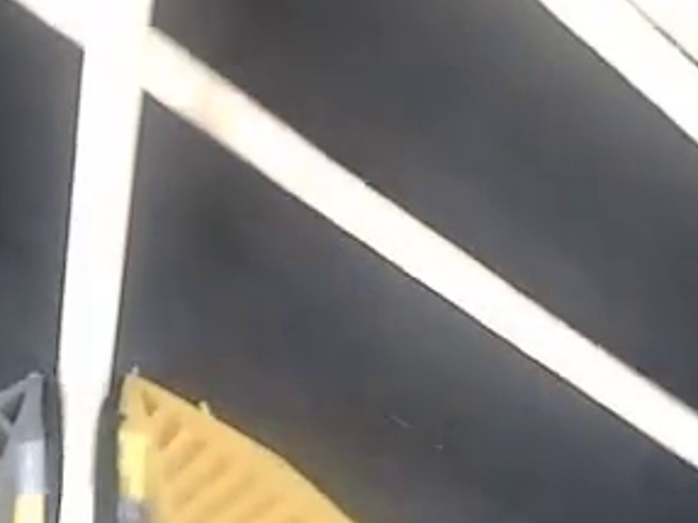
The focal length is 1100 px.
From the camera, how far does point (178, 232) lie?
134 millimetres

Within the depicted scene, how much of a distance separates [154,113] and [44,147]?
0.045 ft

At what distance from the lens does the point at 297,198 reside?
0.439 feet

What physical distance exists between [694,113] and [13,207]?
81 millimetres

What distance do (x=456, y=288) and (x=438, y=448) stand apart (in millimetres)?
23

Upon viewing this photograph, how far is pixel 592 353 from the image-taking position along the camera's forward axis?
14.8cm

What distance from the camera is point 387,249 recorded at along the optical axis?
5.44 inches

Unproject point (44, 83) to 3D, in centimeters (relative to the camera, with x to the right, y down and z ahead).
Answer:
(-3.5, -2.0, 12.3)

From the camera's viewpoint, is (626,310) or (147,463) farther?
(626,310)

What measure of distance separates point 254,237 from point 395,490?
4.2 cm

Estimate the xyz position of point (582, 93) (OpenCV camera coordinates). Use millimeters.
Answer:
(27, -19, 134)

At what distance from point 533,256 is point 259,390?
3.8 centimetres

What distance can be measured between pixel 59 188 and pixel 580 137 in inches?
2.44

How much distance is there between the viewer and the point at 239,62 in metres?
0.126

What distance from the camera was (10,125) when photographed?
12.5 cm

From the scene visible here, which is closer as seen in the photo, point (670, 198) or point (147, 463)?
point (147, 463)

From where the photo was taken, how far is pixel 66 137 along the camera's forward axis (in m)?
0.126

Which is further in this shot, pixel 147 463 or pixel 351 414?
pixel 351 414

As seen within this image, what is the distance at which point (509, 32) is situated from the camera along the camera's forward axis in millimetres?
129

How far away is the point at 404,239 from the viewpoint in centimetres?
13.8

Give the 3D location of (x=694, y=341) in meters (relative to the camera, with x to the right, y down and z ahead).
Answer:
(0.043, 0.010, 0.149)
